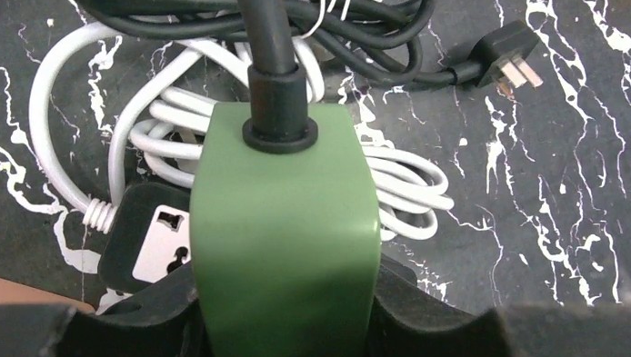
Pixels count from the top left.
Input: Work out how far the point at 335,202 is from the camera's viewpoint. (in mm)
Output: Roughly 76 millimetres
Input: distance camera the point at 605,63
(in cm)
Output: Roughly 30 centimetres
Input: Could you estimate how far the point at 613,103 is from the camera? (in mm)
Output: Roughly 304 millimetres
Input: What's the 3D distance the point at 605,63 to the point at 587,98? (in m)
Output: Roughly 0.03 metres
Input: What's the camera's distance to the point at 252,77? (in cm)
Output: Roughly 8 centimetres
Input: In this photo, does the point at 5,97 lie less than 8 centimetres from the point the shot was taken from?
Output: No
